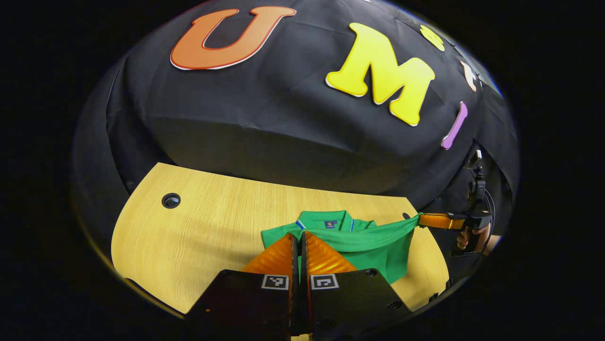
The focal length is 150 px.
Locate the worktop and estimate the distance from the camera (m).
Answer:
[198, 228], 0.246 m

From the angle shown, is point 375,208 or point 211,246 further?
point 375,208

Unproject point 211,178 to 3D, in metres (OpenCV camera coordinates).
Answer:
(-0.251, 0.015, 0.374)

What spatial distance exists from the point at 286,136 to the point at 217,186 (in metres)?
0.235

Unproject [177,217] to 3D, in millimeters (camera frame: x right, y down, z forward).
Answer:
(-275, 109, 238)

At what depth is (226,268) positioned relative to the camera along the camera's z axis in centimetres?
19.7

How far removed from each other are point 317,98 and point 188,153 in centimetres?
37.2

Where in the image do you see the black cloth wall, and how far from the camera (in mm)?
(283, 118), 320 mm

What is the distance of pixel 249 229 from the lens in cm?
29.3

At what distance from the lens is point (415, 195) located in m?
0.626

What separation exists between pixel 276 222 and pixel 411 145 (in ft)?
1.659

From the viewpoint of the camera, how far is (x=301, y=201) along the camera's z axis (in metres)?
0.419

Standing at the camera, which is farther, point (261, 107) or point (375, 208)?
point (375, 208)

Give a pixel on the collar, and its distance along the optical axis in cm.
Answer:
[326, 220], 38.0 cm

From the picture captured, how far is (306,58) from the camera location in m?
0.240

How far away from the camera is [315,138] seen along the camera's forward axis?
0.359m

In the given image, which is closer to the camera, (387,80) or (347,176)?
(387,80)

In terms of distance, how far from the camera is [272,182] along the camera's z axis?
17.44 inches

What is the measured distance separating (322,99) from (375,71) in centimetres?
17.3

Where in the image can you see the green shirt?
(378, 241)

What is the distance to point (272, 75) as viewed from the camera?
0.256 meters
